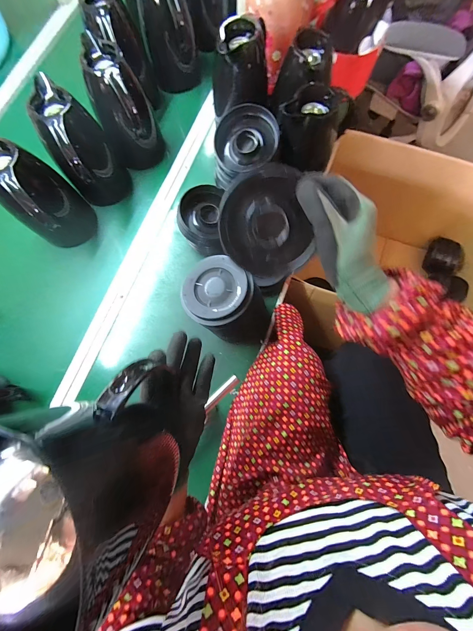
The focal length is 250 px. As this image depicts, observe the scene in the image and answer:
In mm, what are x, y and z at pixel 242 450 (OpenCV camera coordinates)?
(9, 215, 398)

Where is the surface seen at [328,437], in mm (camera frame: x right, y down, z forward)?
(157, 208, 422)

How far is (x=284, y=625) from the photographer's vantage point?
0.186 meters

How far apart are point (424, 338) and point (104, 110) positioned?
0.697m

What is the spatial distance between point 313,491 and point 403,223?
1.014 m

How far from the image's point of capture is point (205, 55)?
2.239ft

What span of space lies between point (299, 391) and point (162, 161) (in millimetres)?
677

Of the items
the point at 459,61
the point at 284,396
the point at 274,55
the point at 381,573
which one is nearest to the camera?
the point at 381,573

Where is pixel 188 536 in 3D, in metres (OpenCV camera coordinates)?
(-0.054, 0.250, 0.282)

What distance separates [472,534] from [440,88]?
1287 mm

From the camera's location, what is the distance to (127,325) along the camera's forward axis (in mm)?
583

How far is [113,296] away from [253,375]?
0.365 metres

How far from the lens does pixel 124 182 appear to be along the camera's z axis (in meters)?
0.618

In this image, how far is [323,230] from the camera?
0.258 metres

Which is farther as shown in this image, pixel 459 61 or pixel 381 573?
pixel 459 61

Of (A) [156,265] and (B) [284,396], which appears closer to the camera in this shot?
(B) [284,396]

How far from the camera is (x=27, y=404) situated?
0.501 meters

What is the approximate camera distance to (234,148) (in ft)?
1.584

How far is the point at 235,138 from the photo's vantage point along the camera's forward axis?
1.557ft

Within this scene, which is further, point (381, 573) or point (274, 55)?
point (274, 55)

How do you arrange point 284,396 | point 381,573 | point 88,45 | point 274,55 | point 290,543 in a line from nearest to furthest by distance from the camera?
point 381,573 < point 290,543 < point 284,396 < point 88,45 < point 274,55

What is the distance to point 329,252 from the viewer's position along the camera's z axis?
0.266m

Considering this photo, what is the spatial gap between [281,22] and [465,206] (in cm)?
70.6
